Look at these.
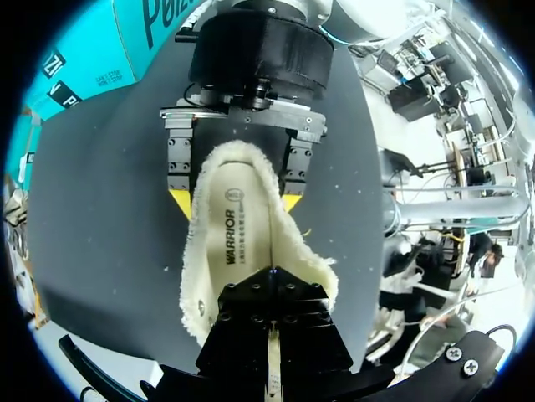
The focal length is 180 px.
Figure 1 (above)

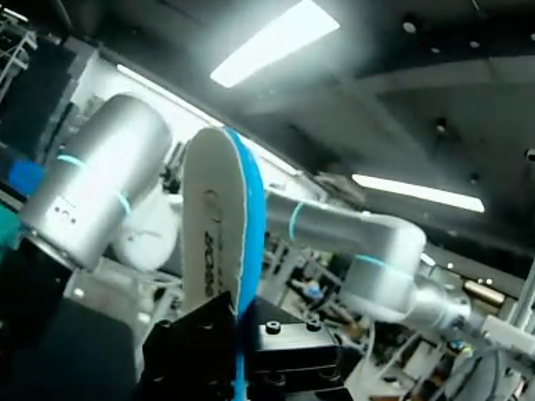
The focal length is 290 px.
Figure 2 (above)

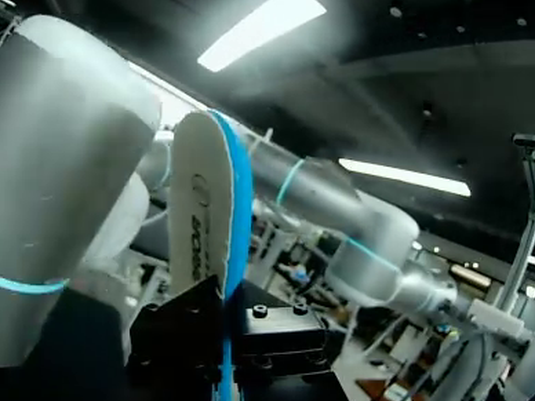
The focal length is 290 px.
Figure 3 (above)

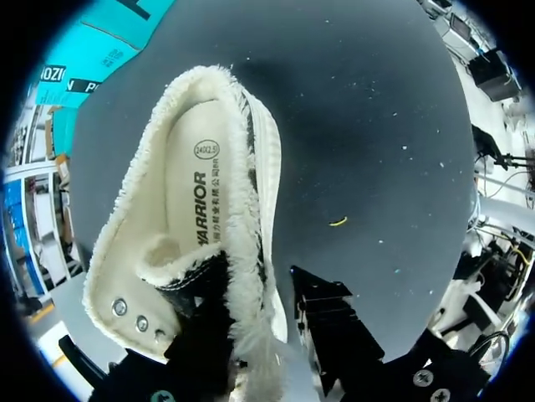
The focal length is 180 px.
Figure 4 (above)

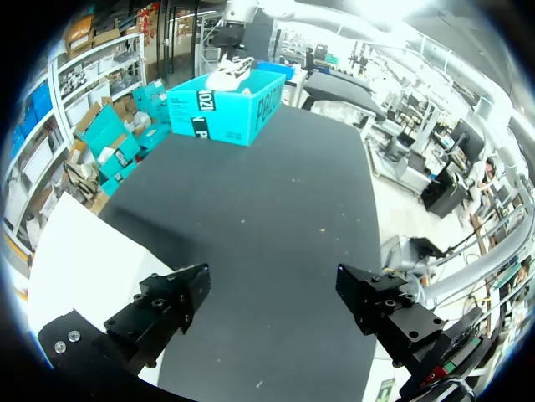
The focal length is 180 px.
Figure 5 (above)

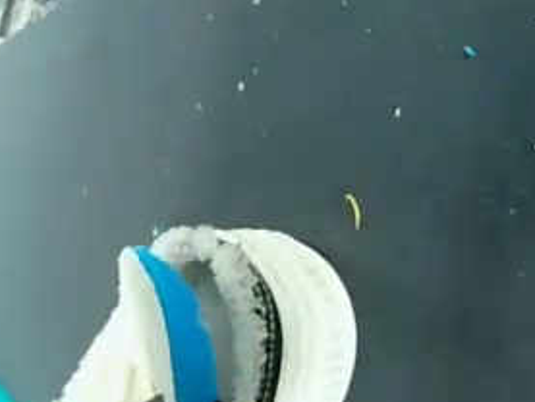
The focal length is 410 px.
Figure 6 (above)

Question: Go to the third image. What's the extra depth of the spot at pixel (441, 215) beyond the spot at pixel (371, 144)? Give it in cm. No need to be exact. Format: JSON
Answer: {"estimate_cm": 75}

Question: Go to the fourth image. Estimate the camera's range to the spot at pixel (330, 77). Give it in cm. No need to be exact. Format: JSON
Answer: {"estimate_cm": 10}

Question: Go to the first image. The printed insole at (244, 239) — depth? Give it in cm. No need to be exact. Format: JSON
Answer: {"estimate_cm": 16}

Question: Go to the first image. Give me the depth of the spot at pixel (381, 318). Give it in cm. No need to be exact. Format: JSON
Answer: {"estimate_cm": 122}

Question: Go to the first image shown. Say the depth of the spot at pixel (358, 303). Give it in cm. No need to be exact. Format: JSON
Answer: {"estimate_cm": 24}

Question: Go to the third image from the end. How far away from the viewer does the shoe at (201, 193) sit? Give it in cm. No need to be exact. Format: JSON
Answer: {"estimate_cm": 10}

